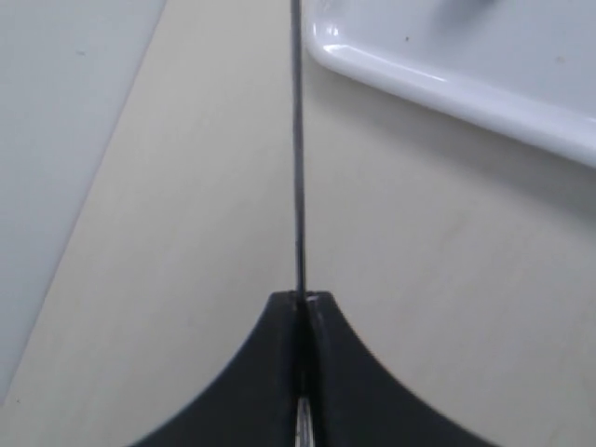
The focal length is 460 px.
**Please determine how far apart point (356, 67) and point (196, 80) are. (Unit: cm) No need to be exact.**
roughly 13 cm

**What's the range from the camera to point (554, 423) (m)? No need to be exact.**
roughly 0.16 m

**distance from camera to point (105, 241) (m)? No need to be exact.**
roughly 0.33 m

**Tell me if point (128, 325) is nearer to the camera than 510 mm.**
yes

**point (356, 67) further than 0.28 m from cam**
no

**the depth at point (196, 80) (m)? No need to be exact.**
roughly 0.31 m

